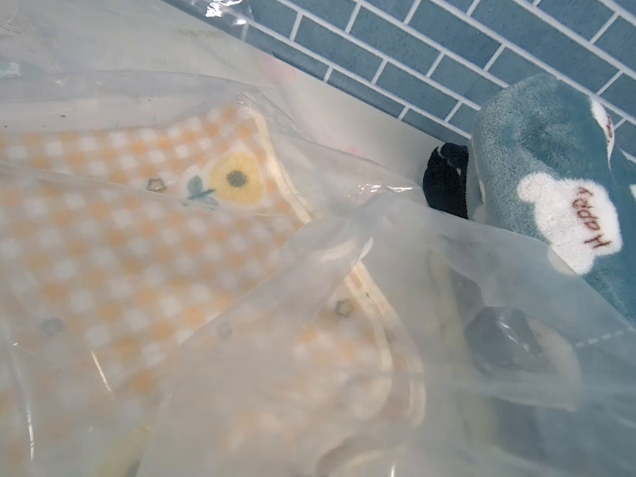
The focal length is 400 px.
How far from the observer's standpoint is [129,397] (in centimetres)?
23.4

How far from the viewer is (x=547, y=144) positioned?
11.97 inches

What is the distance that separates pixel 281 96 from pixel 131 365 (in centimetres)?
32.9

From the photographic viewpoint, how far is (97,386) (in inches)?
9.13

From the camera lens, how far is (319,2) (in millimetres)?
497

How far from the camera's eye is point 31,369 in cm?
22.5

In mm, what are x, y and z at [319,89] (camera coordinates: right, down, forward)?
(1, -175, 515)

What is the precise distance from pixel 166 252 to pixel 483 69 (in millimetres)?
461

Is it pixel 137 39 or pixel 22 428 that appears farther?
pixel 137 39

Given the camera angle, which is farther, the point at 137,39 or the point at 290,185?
the point at 137,39

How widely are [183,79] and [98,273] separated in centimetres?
23.1

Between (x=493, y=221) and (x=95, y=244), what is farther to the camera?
(x=493, y=221)

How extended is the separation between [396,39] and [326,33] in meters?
0.09

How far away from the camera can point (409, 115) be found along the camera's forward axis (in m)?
0.59

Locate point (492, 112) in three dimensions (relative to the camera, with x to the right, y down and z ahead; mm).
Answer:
(139, -93, 322)

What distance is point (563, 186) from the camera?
292 millimetres

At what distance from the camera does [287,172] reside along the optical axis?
398 mm
